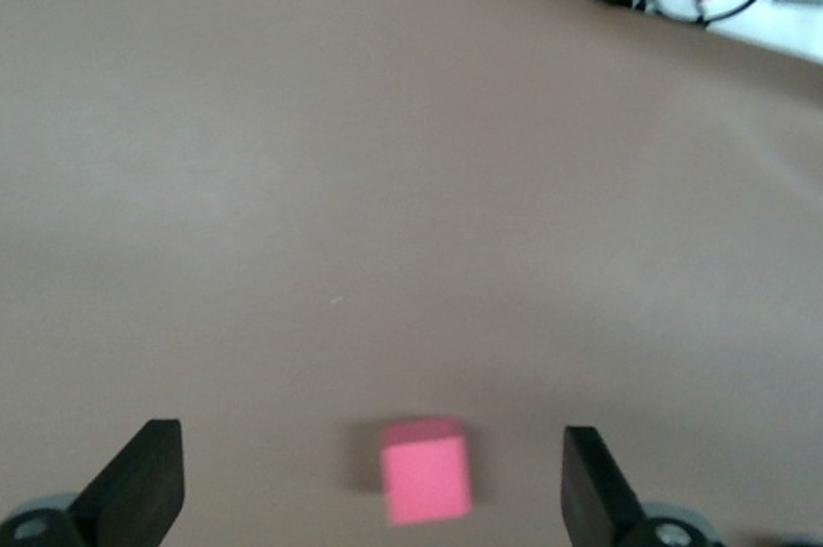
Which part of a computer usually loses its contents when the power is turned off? The RAM
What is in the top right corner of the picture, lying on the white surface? A black cable
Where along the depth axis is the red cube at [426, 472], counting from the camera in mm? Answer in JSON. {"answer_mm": 492}
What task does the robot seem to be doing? It seems to be lining up its open gripper to pick up a small block.
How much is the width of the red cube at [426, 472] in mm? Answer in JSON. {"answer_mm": 68}
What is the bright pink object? A small block
